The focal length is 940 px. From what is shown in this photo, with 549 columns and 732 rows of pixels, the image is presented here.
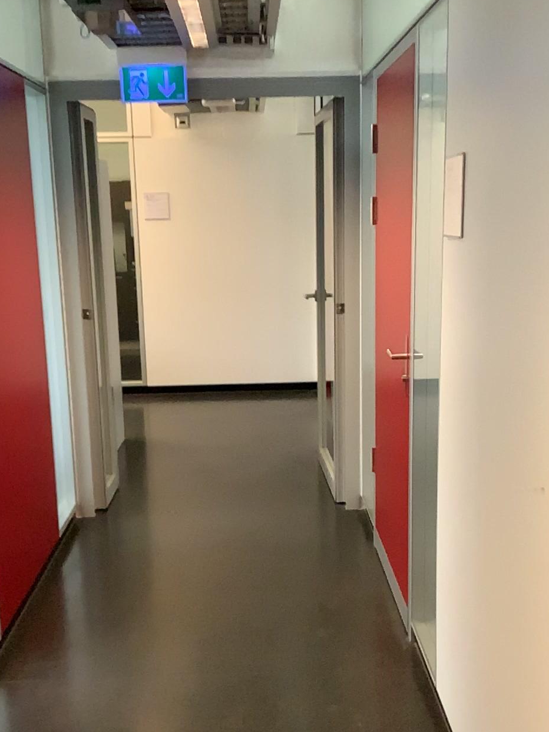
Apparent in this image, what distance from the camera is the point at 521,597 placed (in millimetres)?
1962

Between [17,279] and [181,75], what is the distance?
1402 mm

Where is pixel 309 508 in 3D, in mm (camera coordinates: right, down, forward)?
(181, 743, 4871)

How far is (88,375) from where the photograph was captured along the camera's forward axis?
4.91 meters

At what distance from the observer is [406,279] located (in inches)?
134

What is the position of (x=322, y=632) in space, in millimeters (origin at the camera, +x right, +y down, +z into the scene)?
(181, 1004, 3507)

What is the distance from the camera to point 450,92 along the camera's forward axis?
8.74 feet

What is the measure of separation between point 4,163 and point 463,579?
7.85 feet

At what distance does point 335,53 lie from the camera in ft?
15.0

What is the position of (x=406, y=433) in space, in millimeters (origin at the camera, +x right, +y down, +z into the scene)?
(476, 244, 3386)

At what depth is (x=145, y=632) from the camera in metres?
3.52

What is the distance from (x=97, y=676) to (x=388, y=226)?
2.08 metres

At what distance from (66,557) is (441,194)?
2562mm

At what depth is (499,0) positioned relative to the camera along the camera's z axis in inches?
80.9

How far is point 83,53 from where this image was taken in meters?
4.63

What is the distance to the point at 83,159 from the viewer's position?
4.80 meters
